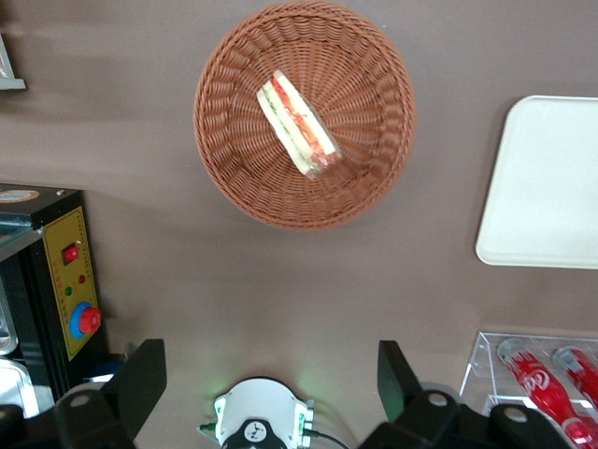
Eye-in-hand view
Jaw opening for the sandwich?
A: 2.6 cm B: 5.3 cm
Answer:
B
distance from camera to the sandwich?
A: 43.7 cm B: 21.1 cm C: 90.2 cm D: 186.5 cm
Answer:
A
